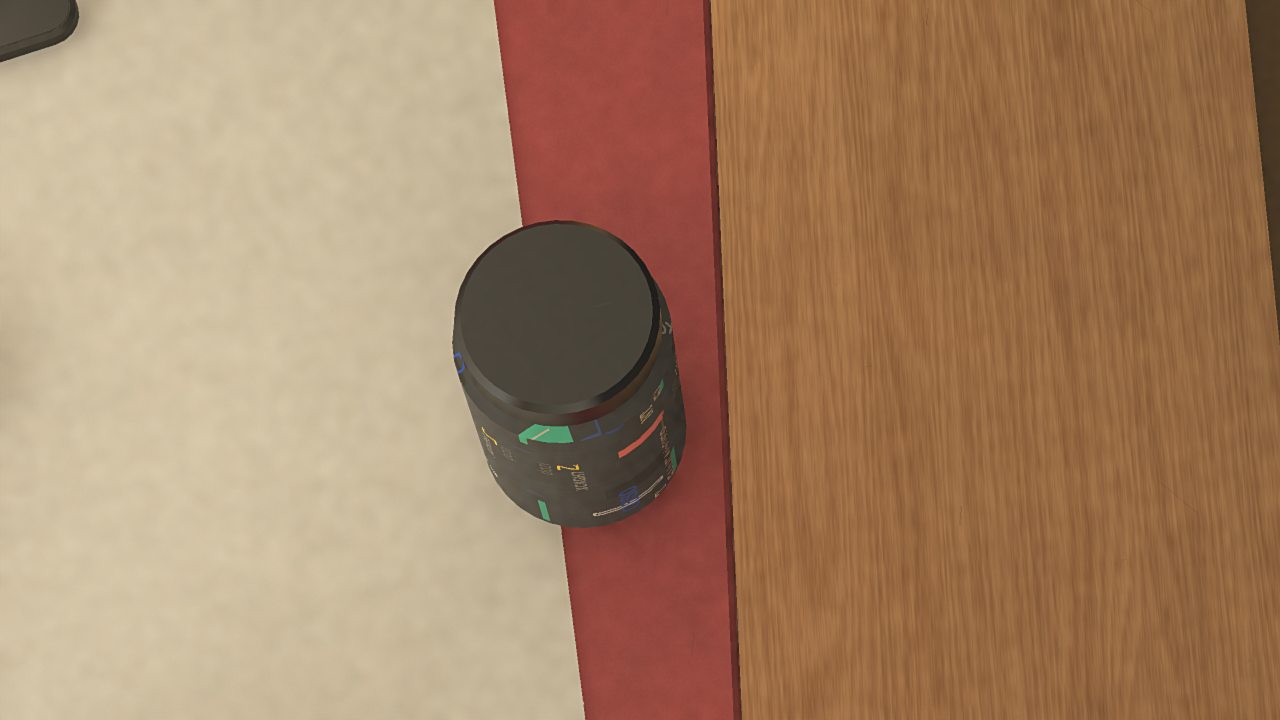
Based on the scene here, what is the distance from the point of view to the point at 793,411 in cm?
179.1

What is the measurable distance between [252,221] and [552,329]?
0.172 metres

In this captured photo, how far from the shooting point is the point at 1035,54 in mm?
1850

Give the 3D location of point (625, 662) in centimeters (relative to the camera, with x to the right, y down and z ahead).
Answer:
(-0.4, 9.2, 104.4)

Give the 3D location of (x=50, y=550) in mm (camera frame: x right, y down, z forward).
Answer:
(-183, 59, 1066)

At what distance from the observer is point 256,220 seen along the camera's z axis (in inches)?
43.25

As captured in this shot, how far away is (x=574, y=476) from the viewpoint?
1002mm

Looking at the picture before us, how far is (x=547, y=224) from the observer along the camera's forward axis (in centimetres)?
97.3

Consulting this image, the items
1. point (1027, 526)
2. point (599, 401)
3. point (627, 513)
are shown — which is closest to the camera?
point (599, 401)

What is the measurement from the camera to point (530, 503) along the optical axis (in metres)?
1.040

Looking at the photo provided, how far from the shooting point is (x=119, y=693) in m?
1.049

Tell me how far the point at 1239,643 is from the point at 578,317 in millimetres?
851

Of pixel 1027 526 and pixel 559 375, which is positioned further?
pixel 1027 526

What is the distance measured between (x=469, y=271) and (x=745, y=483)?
82.0cm

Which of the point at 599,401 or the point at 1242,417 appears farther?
the point at 1242,417

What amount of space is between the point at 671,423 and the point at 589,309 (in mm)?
67

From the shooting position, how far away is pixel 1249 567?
1749 millimetres
